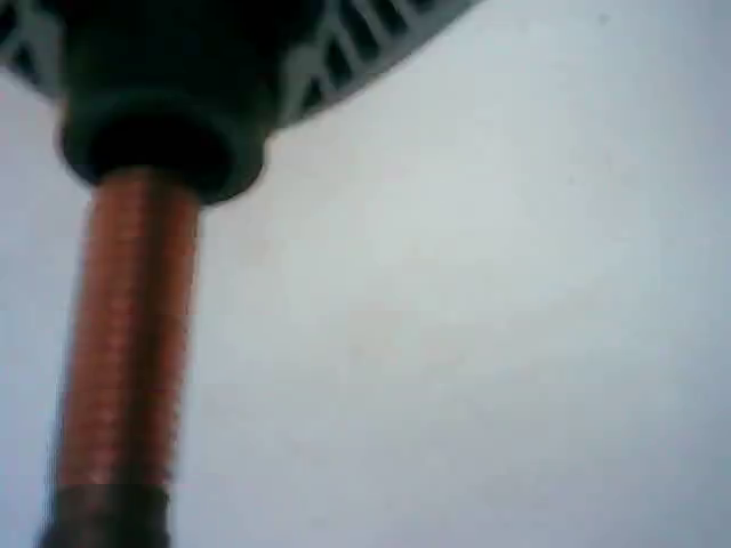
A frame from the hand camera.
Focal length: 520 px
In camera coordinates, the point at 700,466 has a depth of 7.9 in.
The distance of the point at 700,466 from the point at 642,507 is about 1.2 in.
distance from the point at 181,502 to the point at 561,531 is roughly 5.6 in
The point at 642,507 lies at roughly 7.6 in from the camera.
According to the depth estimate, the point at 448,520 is 7.6 in from the camera.
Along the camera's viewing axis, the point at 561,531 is 7.5 in out.
